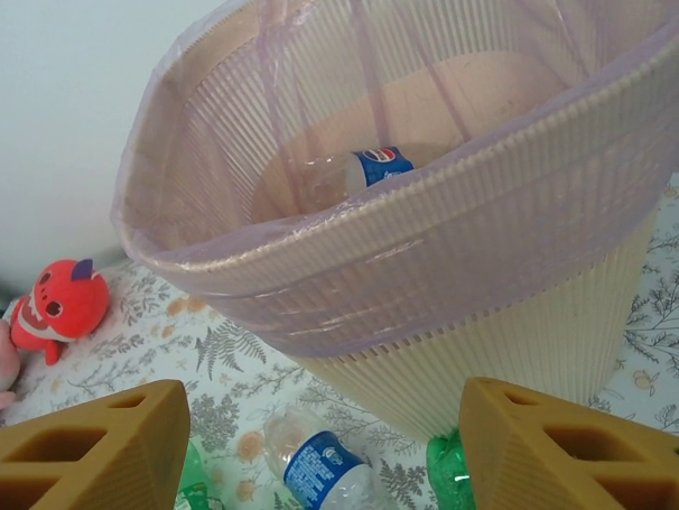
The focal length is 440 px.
Question: If the camera pans right, does the green bottle at (197,493) leave the frame later or earlier than whatever is at the centre right now?
Answer: earlier

Question: To move the view from the green bottle at (197,493) over to the label at (322,462), should the camera pan right or left?
Answer: right

